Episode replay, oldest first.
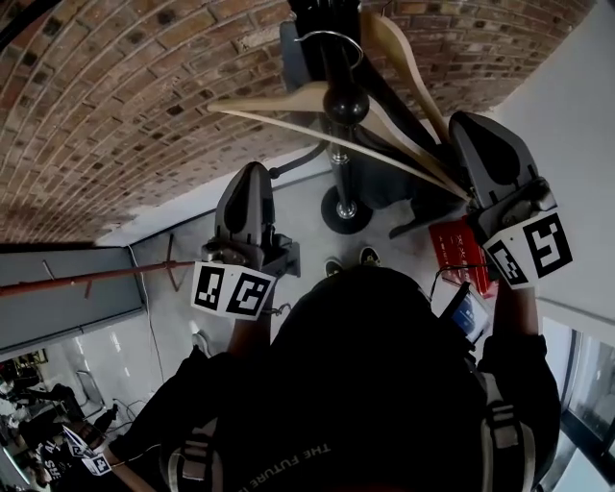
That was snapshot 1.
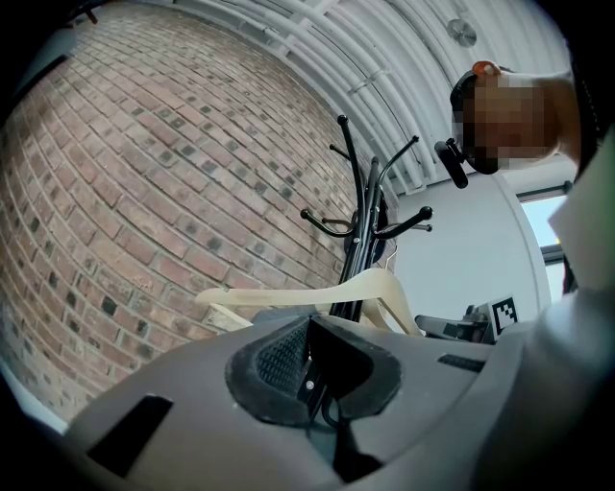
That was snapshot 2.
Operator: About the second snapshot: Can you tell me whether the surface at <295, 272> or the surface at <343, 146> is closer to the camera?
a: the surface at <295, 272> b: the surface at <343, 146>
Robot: a
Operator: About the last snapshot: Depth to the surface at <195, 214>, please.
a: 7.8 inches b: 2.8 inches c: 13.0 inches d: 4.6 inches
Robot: c
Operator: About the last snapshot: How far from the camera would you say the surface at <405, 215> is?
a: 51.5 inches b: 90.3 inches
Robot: a
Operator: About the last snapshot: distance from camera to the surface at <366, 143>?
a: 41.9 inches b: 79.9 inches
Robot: a
